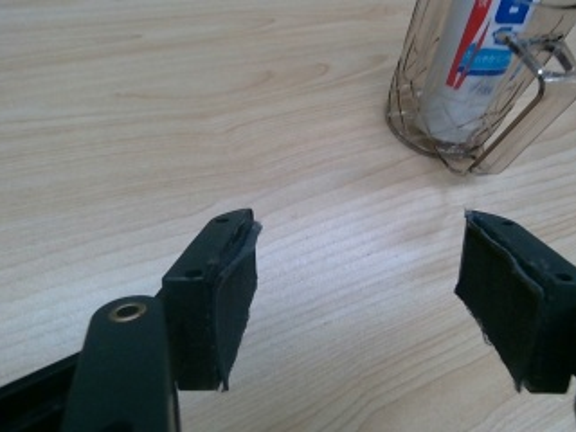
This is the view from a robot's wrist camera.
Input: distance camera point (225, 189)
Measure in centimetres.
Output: ~21.2 cm
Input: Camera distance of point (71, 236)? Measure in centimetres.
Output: ~19.1 cm
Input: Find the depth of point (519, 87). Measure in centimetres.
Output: ~19.1 cm
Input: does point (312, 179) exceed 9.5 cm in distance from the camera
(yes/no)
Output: Yes
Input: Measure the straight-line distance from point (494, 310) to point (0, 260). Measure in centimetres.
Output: ~19.7 cm
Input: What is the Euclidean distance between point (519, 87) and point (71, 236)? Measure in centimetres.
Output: ~23.3 cm
